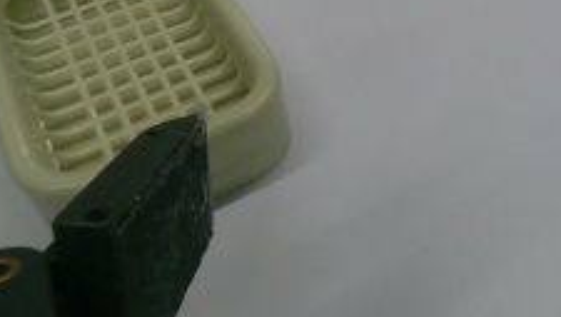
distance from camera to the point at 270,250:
174 millimetres
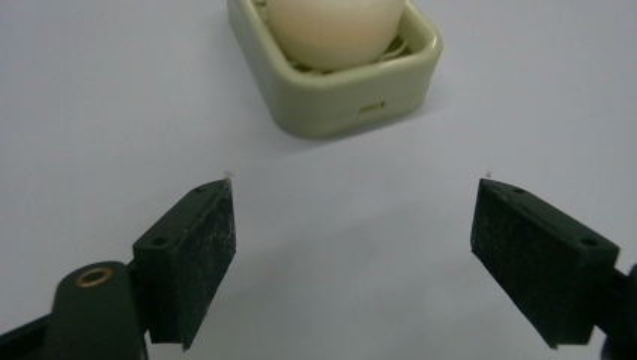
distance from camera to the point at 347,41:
142 millimetres
